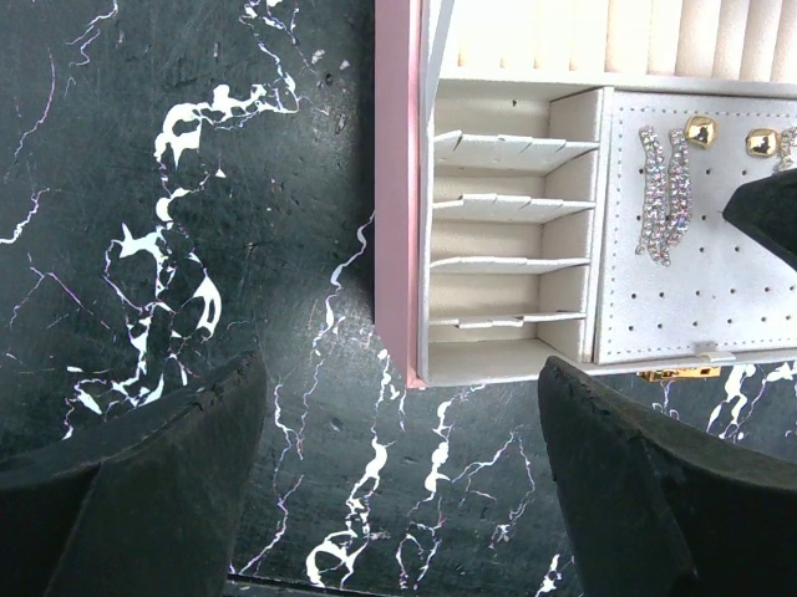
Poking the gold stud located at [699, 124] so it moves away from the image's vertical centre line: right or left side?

Left.

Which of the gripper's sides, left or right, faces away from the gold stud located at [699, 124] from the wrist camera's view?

Left.

